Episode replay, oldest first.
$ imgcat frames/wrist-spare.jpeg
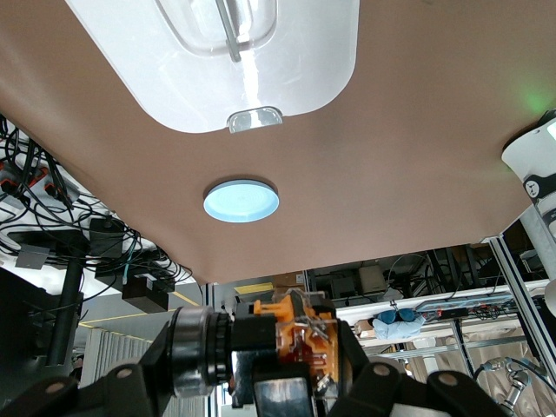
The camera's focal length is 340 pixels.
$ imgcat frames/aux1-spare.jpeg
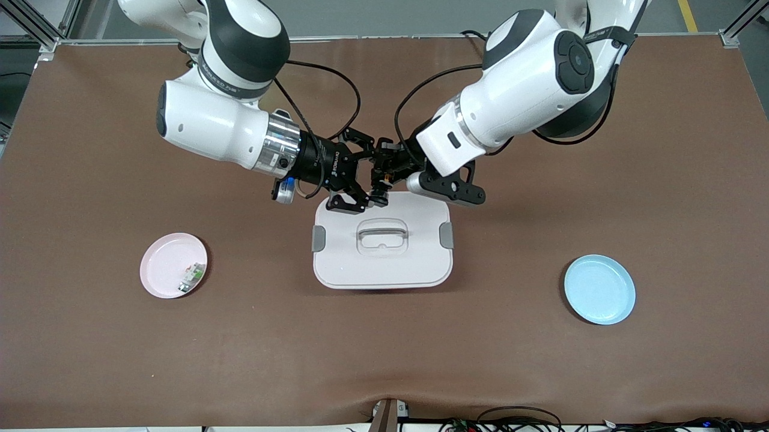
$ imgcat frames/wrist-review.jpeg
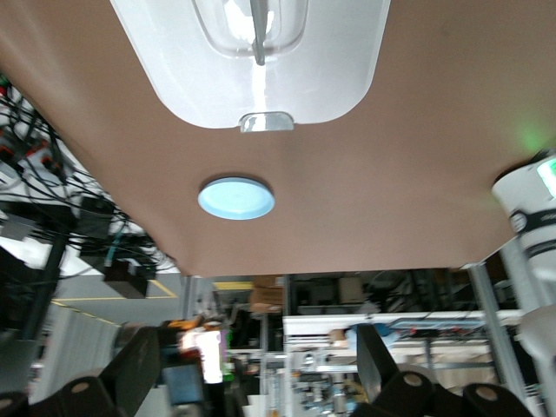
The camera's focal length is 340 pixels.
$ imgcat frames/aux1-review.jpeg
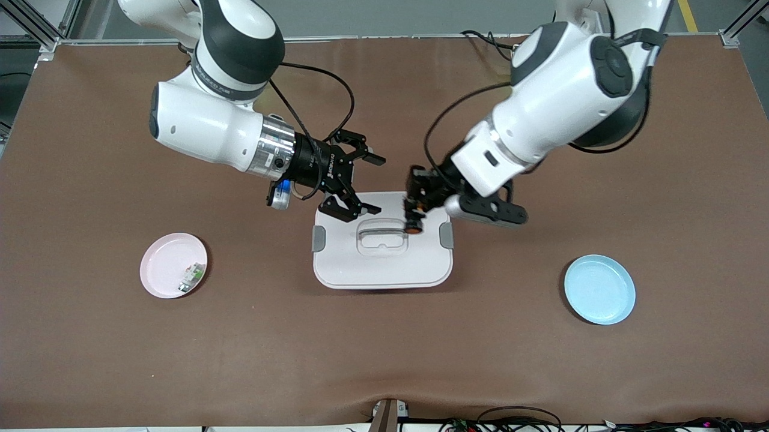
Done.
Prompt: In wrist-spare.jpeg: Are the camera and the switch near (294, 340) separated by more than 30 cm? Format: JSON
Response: {"estimate": false}

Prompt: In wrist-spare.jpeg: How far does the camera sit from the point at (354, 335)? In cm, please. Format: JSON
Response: {"estimate_cm": 14}

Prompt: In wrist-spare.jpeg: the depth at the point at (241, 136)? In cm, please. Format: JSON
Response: {"estimate_cm": 64}

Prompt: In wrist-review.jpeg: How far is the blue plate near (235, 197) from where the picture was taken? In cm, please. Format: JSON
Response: {"estimate_cm": 84}

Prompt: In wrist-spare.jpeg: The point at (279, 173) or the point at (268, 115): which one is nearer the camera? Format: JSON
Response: {"estimate": "point at (268, 115)"}

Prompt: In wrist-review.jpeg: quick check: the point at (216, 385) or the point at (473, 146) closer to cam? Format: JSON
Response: {"estimate": "point at (216, 385)"}

